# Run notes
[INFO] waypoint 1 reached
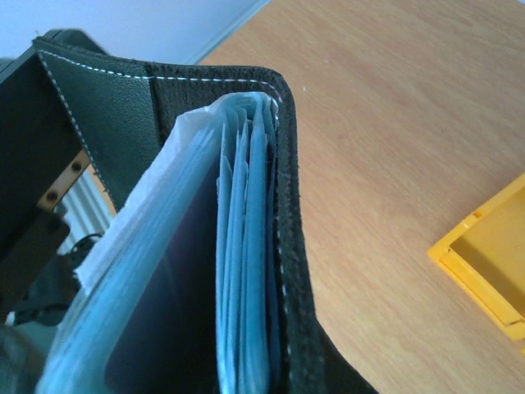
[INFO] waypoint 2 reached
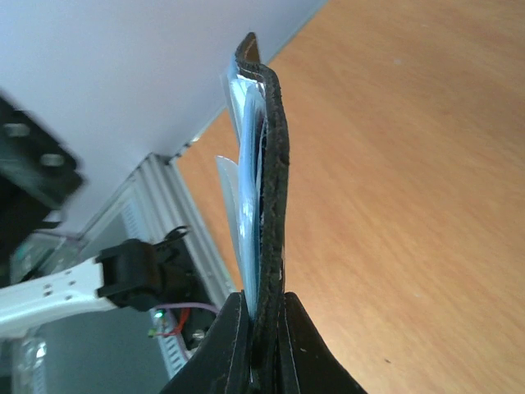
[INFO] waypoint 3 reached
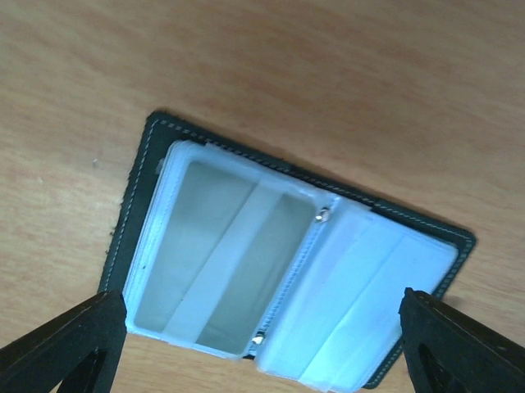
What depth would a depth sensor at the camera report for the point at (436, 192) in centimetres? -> 14.4
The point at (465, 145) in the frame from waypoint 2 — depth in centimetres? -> 37.3
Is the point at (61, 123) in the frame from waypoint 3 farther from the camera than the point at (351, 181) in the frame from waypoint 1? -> No
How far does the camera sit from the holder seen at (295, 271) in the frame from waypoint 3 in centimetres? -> 14.9
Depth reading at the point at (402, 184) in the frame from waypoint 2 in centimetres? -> 40.0
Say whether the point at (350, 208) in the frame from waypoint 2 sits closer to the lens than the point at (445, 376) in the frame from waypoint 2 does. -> No
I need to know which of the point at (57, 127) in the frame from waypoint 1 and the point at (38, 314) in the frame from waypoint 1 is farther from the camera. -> point at (38, 314) in the frame from waypoint 1
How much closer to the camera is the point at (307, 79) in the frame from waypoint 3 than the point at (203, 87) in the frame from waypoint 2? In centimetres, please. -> 53.9
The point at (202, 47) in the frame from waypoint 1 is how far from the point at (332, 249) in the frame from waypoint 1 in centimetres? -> 50.3
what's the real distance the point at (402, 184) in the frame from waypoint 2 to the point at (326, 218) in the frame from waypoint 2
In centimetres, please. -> 10.6
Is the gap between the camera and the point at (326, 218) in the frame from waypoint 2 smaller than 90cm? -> Yes
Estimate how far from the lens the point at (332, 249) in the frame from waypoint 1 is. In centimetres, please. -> 44.4
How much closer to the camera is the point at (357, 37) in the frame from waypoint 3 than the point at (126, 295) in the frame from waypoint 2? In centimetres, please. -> 29.5
